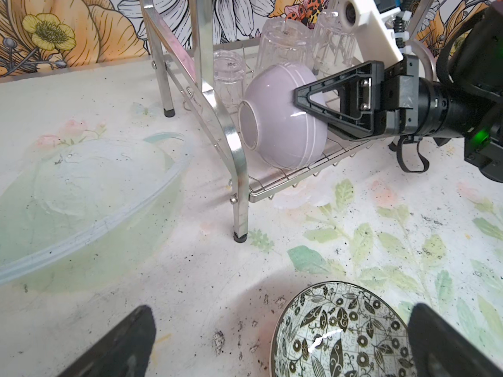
Operator: Is the dish rack at pixel (221, 128) currently left of the gripper?
Robot: yes
Operator: Would the gripper's fingertips stop short of the white bowl at pixel (281, 131) on a forward move of 50 cm?
Robot: no
